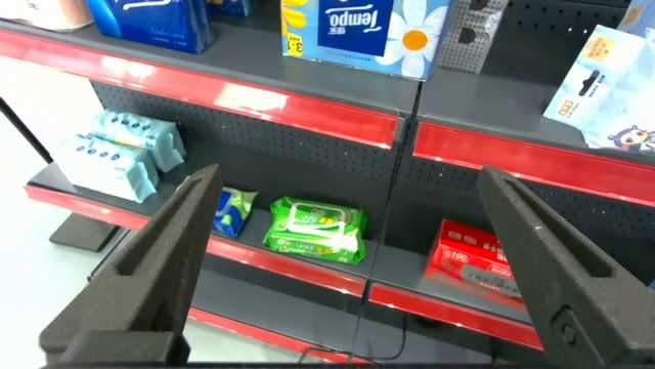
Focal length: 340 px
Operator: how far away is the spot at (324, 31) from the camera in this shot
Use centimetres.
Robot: 41.3 centimetres
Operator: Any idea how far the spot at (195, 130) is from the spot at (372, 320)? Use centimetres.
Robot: 68.0 centimetres
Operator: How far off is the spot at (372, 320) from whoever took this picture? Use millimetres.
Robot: 932 millimetres
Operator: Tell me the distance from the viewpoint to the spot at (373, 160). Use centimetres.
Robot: 70.5 centimetres
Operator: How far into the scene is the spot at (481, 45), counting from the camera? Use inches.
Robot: 16.5 inches
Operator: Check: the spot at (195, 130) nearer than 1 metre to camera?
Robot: yes
